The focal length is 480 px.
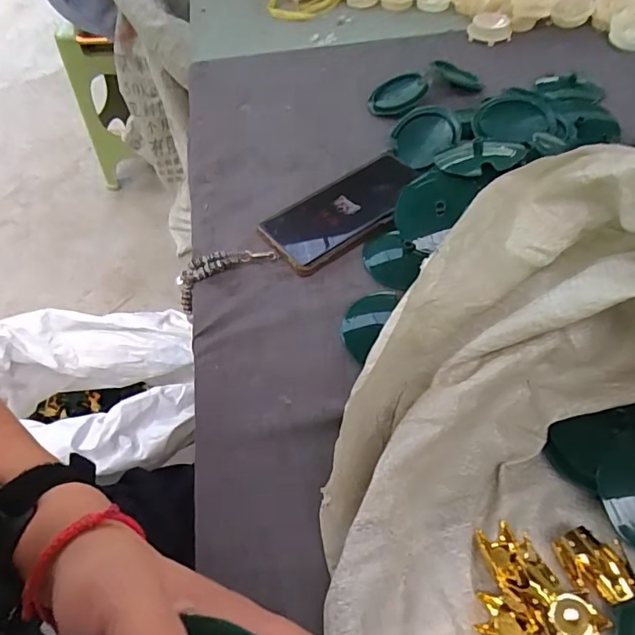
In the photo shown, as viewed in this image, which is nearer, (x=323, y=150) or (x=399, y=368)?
(x=399, y=368)

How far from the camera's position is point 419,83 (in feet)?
1.79

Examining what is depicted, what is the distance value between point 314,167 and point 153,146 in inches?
41.27

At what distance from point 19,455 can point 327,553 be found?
18.2 centimetres

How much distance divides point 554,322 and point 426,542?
0.476ft

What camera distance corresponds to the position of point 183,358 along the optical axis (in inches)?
24.55

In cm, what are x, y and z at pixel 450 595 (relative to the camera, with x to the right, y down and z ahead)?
(7.2, 15.1, 26.1)

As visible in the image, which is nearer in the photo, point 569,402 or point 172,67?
point 569,402

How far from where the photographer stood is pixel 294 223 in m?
0.44

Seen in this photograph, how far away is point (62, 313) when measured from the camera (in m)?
0.63

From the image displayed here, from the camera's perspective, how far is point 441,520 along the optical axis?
0.28 metres

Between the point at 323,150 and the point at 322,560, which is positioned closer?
the point at 322,560

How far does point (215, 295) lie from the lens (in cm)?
40.4

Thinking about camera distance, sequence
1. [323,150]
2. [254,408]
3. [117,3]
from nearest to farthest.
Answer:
[254,408]
[323,150]
[117,3]

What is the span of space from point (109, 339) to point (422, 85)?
1.632 feet

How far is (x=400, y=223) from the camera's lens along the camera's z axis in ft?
1.44

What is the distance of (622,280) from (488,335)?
72 mm

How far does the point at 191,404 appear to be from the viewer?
0.50m

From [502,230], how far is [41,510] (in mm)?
297

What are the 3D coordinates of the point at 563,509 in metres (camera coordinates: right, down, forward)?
(0.151, 0.119, 0.297)

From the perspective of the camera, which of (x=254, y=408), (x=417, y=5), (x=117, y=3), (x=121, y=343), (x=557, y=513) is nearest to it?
(x=557, y=513)

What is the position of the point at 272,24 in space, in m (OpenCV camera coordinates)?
(-0.072, -0.471, 0.773)

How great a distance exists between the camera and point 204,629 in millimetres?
174
